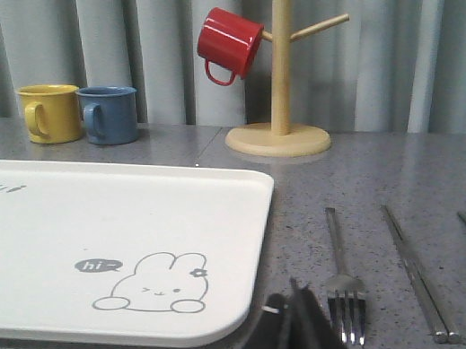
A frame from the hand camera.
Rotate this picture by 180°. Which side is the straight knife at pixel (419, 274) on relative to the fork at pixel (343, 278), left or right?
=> Left.
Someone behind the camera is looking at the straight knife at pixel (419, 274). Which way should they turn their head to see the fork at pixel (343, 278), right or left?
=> Left.
